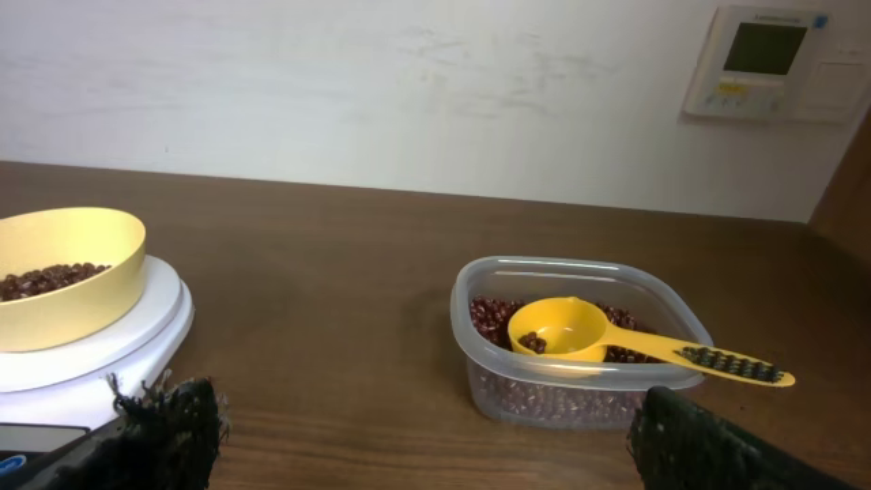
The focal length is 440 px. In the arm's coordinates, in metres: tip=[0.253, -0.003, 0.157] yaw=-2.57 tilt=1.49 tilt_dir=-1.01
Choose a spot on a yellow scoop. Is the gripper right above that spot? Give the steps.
Yellow scoop: pixel (566, 320)
Going straight down, the gripper lands: below the image
Offset right in the image ≈ 0.104 m
Offset up in the image ≈ 0.182 m
Image right, in the arm's axes = (cos(yaw), sin(yaw)) = (cos(-2.57), sin(-2.57)) = (-0.841, -0.541)
Image up, in the arm's axes = (-sin(yaw), cos(yaw)) = (0.541, -0.841)
Move = offset right · image right + offset up · image up = 0.104 · (-0.841, -0.541) + 0.182 · (0.541, -0.841) = (0.011, -0.209) m
Goal = tip + move = (0.253, -0.003) + (0.011, -0.209) = (0.264, -0.212) m
Length of the move = √(0.011² + (-0.209)²) = 0.209 m
Lined up (within 0.02 m)? 0.209 ≥ 0.02, so no
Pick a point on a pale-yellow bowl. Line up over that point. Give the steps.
Pale-yellow bowl: pixel (74, 236)
Going straight down, the gripper lands: below the image
Offset right in the image ≈ -0.264 m
Offset up in the image ≈ 0.223 m
Image right, in the arm's axes = (cos(yaw), sin(yaw)) = (cos(-2.57), sin(-2.57)) = (-0.841, -0.541)
Image up, in the arm's axes = (-sin(yaw), cos(yaw)) = (0.541, -0.841)
Move = offset right · image right + offset up · image up = -0.264 · (-0.841, -0.541) + 0.223 · (0.541, -0.841) = (0.343, -0.045) m
Goal = tip + move = (0.253, -0.003) + (0.343, -0.045) = (0.596, -0.048) m
Length of the move = √(0.343² + (-0.045)²) = 0.346 m
Lined up to begin with (within 0.02 m)? 0.346 ≥ 0.02, so no
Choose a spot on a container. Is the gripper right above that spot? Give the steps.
Container: pixel (536, 392)
Going straight down, the gripper lands: below the image
Offset right in the image ≈ 0.071 m
Offset up in the image ≈ 0.121 m
Image right, in the arm's axes = (cos(yaw), sin(yaw)) = (cos(-2.57), sin(-2.57)) = (-0.841, -0.541)
Image up, in the arm's axes = (-sin(yaw), cos(yaw)) = (0.541, -0.841)
Move = offset right · image right + offset up · image up = 0.071 · (-0.841, -0.541) + 0.121 · (0.541, -0.841) = (0.006, -0.140) m
Goal = tip + move = (0.253, -0.003) + (0.006, -0.140) = (0.259, -0.143) m
Length of the move = √(0.006² + (-0.140)²) = 0.140 m
Lined up (within 0.02 m)? 0.140 ≥ 0.02, so no
